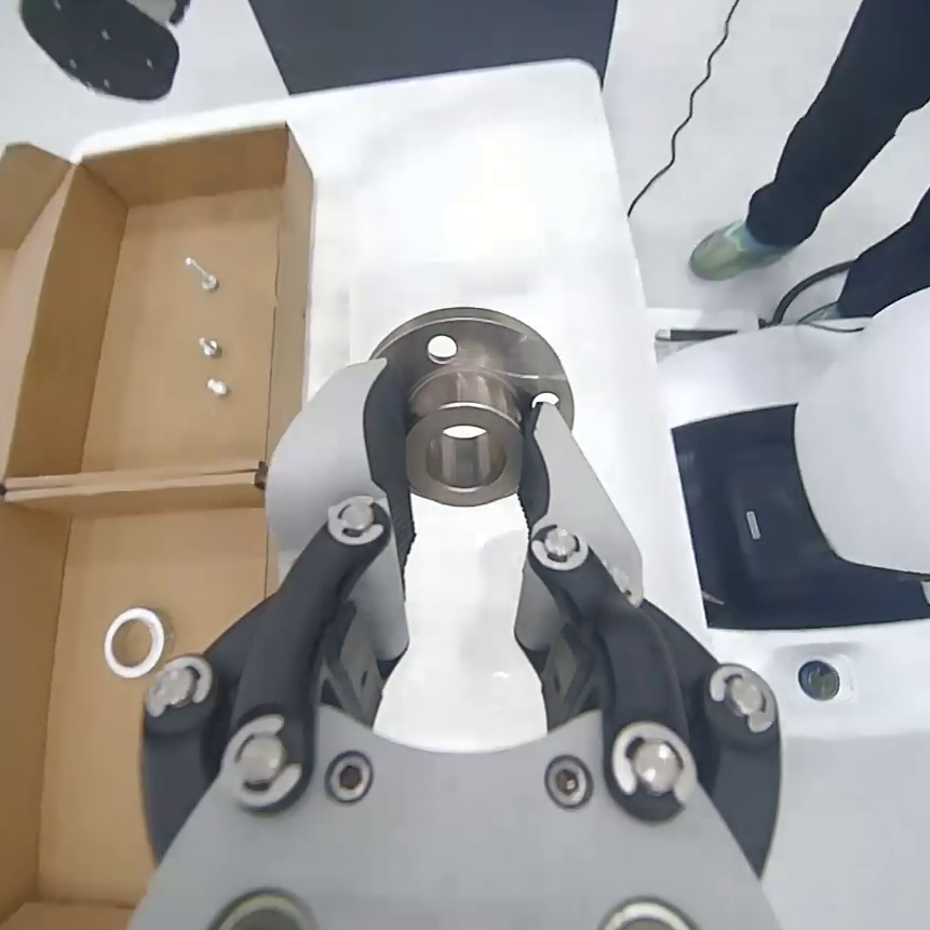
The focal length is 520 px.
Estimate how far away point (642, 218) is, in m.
1.31
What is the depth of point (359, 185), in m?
0.51
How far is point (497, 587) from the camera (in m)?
0.38
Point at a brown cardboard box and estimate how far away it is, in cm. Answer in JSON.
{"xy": [83, 476], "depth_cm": 37.1}
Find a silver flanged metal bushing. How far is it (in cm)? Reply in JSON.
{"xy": [472, 369], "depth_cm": 12.0}
